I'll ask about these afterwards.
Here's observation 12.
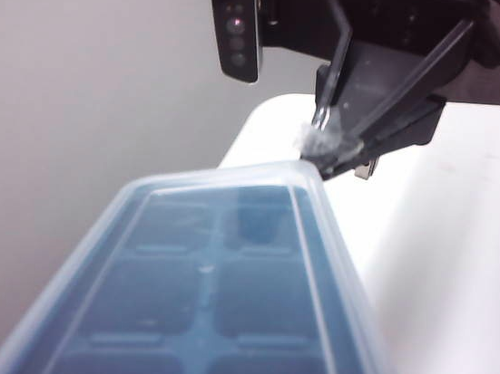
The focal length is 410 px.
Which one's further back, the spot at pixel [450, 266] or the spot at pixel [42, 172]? The spot at pixel [42, 172].
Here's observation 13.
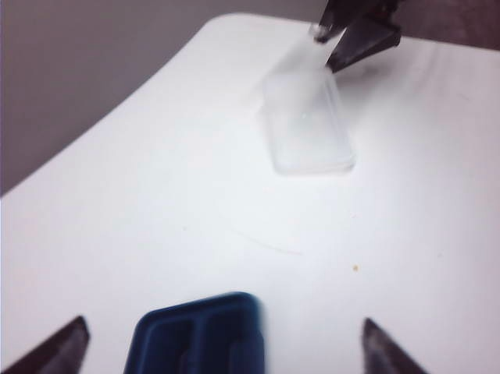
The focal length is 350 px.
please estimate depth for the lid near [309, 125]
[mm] 342 mm.
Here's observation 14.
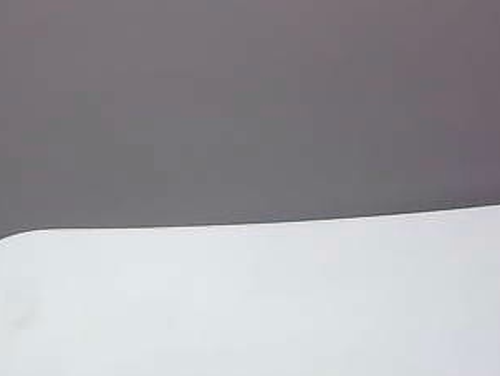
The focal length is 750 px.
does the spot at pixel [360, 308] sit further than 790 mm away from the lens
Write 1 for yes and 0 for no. 0
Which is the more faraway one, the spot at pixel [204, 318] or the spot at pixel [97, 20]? The spot at pixel [97, 20].
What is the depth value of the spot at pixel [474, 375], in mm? 375 mm.
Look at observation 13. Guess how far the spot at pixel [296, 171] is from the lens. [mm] 297 mm.
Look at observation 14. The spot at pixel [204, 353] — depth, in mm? 381 mm.
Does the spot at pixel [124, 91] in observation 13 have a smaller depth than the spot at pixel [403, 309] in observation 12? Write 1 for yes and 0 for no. 0
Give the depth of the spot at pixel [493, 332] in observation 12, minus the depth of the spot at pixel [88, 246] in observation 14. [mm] -173 mm.
